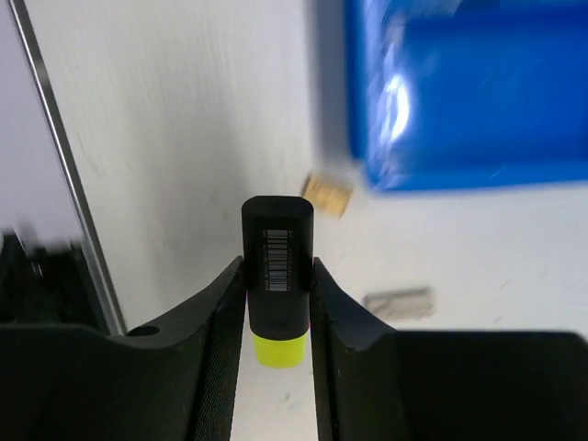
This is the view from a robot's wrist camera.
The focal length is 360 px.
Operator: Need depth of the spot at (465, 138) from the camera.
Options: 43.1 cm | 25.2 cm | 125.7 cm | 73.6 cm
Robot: 25.2 cm
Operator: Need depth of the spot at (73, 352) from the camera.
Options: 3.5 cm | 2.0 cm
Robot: 3.5 cm
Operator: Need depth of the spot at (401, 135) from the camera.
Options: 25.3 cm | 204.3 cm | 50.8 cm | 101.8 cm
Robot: 25.3 cm
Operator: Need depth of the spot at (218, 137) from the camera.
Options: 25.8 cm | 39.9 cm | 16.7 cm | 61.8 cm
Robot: 25.8 cm
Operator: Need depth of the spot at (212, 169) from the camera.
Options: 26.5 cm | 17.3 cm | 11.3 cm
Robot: 26.5 cm
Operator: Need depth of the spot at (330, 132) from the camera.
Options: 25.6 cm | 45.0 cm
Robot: 25.6 cm
